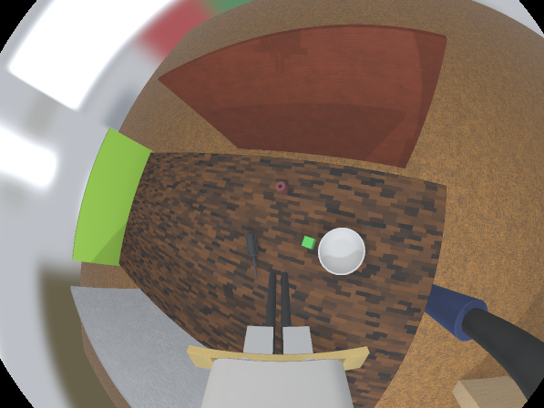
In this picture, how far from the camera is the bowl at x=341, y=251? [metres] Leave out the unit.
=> 0.357
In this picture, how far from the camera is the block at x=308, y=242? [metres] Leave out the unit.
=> 0.372
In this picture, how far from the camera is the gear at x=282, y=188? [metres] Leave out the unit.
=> 0.425
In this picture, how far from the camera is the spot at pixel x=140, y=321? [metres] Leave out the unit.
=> 0.564
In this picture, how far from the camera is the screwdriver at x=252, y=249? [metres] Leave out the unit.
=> 0.416
